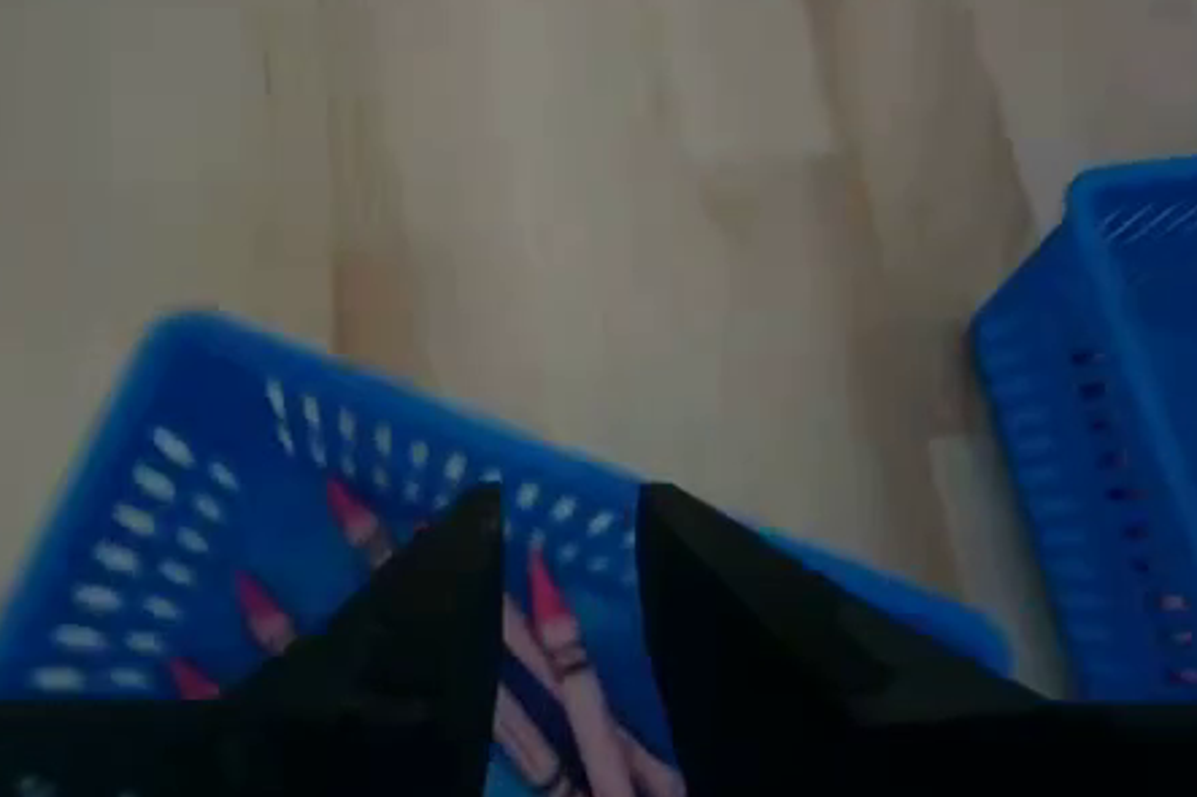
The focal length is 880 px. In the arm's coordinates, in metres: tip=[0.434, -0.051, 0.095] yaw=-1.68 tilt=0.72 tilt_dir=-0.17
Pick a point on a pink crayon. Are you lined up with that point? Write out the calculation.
Pink crayon: at (557, 625)
Spot straight below the gripper: (538, 598)
Gap right in the image ≈ 0.004 m
Gap up in the image ≈ -0.006 m
Image right, in the arm's axes = (cos(yaw), sin(yaw)) = (cos(-1.68), sin(-1.68)) = (-0.109, -0.994)
Image up, in the arm's axes = (-sin(yaw), cos(yaw)) = (0.994, -0.109)
Move = gap right × image right + gap up × image up = 0.004 × (-0.109, -0.994) + (-0.006) × (0.994, -0.109) = (-0.006, -0.003) m
Goal = tip + move = (0.434, -0.051) + (-0.006, -0.003) = (0.428, -0.054) m
Distance to move = √((-0.006)² + (-0.003)²) = 0.007 m
Lined up (within 0.02 m)? 0.007 < 0.02, so yes
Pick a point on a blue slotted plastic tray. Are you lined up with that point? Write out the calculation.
Blue slotted plastic tray: at (244, 417)
Spot straight below the gripper: (538, 598)
Gap right in the image ≈ -0.058 m
Gap up in the image ≈ 0.030 m
Image right, in the arm's axes = (cos(yaw), sin(yaw)) = (cos(-1.68), sin(-1.68)) = (-0.109, -0.994)
Image up, in the arm's axes = (-sin(yaw), cos(yaw)) = (0.994, -0.109)
Move = gap right × image right + gap up × image up = -0.058 × (-0.109, -0.994) + 0.030 × (0.994, -0.109) = (0.036, 0.054) m
Goal = tip + move = (0.434, -0.051) + (0.036, 0.054) = (0.470, 0.003) m
Distance to move = √(0.036² + 0.054²) = 0.065 m
Lined up (within 0.02 m)? 0.065 ≥ 0.02, so no
